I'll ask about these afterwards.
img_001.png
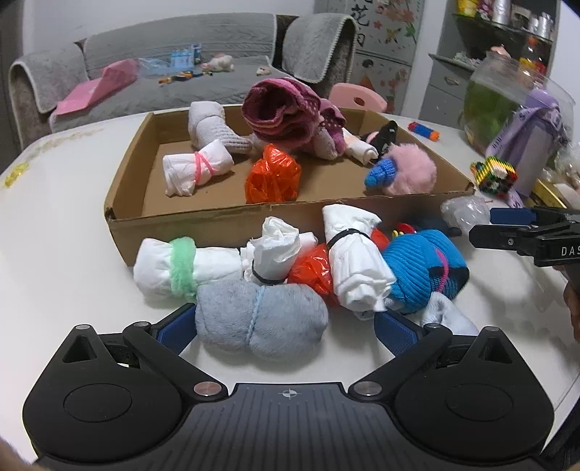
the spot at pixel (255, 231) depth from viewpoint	17.3 cm
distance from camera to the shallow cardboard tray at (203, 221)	15.9 cm
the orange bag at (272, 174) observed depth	20.1 cm
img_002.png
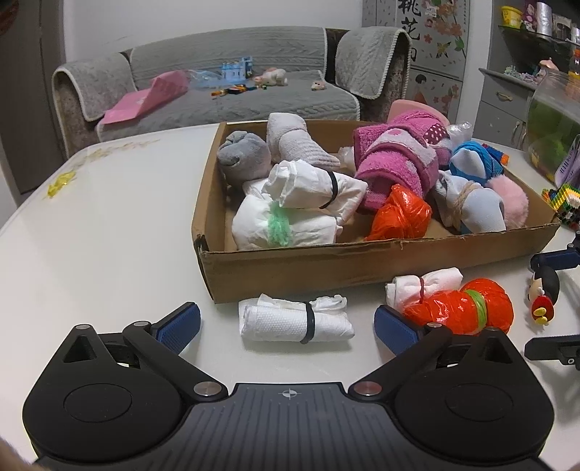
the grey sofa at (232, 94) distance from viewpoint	103.3 cm
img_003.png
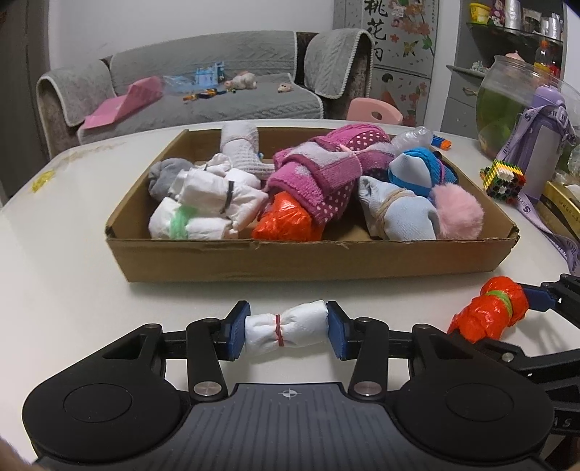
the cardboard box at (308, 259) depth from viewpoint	16.4 cm
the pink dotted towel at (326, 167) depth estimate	18.5 cm
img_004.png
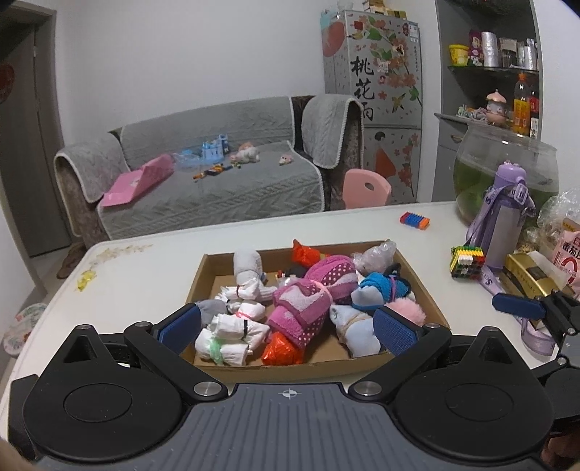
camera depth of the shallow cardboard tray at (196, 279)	39.1 cm
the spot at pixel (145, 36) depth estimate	121.5 cm
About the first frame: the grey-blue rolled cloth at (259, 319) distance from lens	12.7 cm
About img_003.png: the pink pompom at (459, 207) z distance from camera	19.3 cm
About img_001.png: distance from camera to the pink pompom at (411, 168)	24.7 cm
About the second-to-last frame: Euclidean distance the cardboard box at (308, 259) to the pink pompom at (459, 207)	13.8 cm
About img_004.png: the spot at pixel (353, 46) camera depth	112.8 cm
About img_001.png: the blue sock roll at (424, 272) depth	14.2 cm
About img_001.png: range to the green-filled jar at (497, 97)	37.4 cm
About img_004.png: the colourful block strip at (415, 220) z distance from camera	59.2 cm
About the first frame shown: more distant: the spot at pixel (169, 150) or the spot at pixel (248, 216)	The spot at pixel (169, 150)
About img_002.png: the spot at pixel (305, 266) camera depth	14.1 cm
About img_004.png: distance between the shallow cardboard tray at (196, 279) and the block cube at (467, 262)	44.0 cm
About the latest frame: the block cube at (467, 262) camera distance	39.0 cm
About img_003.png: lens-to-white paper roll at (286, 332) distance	13.3 cm
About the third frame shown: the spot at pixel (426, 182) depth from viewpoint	20.6 cm
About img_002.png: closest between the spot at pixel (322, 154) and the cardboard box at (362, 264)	The cardboard box at (362, 264)
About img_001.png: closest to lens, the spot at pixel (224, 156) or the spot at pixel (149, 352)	The spot at pixel (149, 352)
